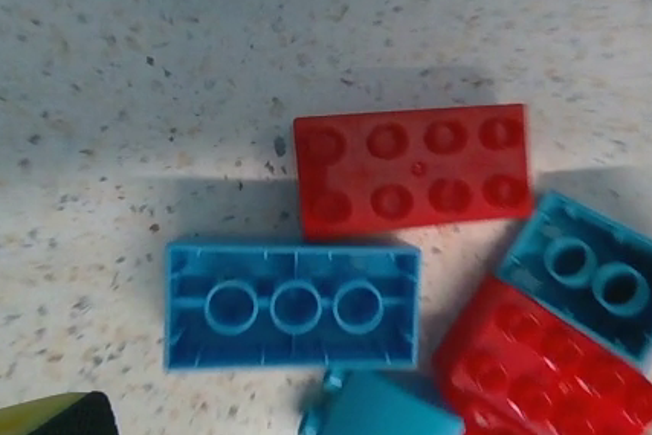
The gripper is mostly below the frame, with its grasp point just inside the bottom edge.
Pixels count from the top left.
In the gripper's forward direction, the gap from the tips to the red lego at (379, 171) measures 7.5 centimeters.
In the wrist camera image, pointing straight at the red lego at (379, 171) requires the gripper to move up.
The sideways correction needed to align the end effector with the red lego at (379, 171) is 0.6 centimeters left.
